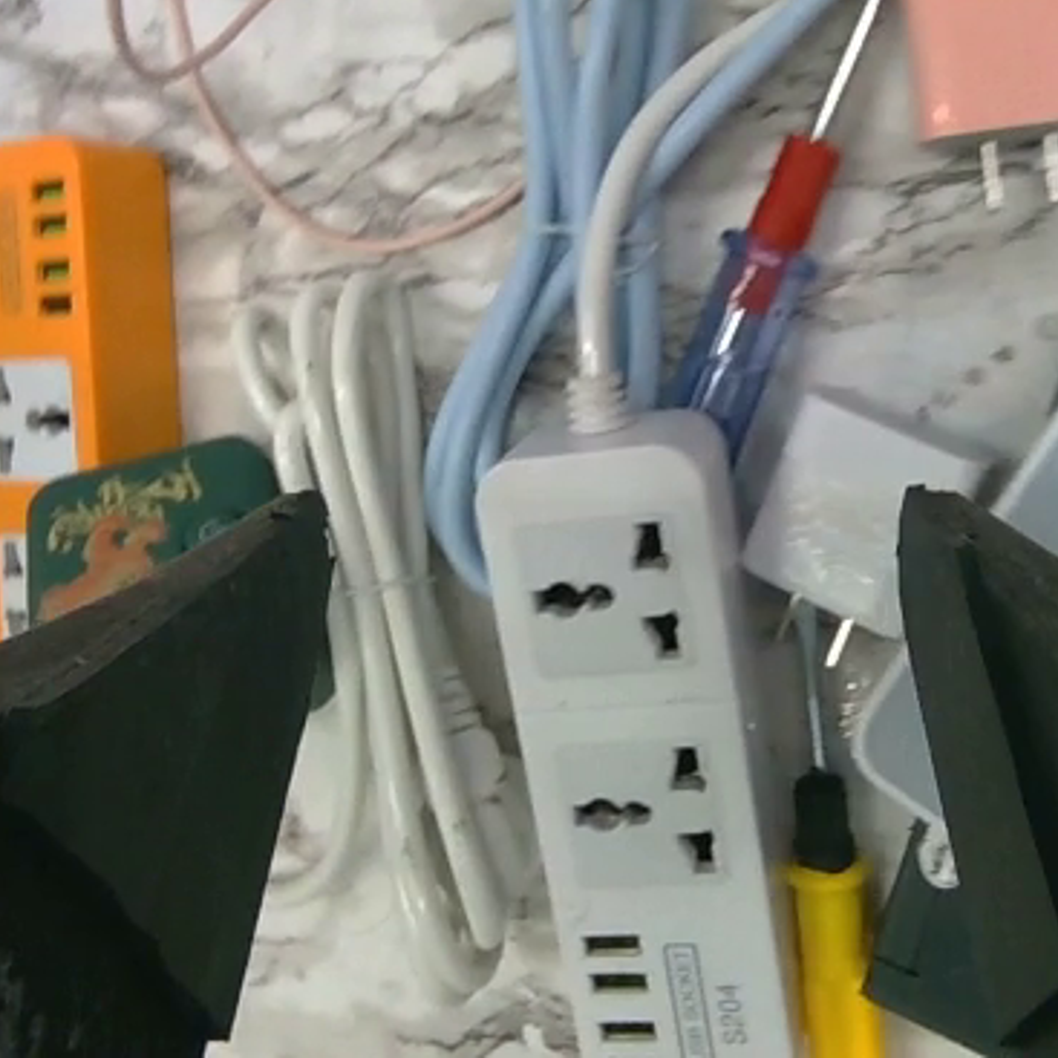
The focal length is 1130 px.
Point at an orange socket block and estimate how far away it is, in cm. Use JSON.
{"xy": [61, 214], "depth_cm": 30.5}
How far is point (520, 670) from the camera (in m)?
0.239
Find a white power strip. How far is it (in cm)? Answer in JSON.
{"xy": [606, 531], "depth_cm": 23.0}
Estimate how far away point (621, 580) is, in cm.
23.1
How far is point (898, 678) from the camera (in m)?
0.217
